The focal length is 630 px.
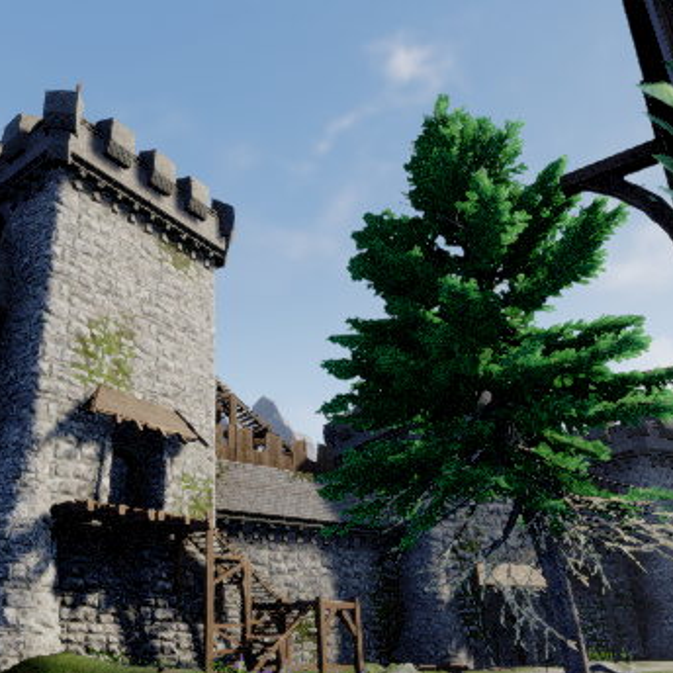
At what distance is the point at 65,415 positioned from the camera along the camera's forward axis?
2175 cm

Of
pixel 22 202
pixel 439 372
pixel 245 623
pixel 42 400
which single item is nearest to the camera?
pixel 439 372

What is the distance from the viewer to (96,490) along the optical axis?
21.9 meters

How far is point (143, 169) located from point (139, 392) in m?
10.8

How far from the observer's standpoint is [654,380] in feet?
30.1

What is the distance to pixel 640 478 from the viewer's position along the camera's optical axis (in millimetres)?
49279

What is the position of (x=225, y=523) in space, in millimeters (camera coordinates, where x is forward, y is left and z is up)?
(30308, 5624, -9455)

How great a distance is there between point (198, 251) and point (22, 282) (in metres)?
9.91

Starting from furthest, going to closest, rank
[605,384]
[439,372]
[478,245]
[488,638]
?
1. [488,638]
2. [478,245]
3. [605,384]
4. [439,372]

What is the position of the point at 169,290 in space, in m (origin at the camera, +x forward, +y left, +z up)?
(28.88, 7.97, 2.09)

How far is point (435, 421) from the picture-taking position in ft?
38.7

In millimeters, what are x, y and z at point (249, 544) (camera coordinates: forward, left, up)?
(31251, 4575, -10840)

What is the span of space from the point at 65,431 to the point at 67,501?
9.96 ft

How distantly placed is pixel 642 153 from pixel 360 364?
4759 millimetres

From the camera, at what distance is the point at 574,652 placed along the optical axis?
28.3ft

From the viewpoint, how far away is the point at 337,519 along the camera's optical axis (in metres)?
35.5

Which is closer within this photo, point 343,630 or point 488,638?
point 343,630

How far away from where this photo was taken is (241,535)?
30.9 m

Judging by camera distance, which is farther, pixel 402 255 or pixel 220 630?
pixel 220 630

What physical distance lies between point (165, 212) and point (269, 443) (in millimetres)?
13763

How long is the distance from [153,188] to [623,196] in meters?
24.7

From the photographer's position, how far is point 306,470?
118ft

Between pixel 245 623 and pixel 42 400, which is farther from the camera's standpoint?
pixel 245 623
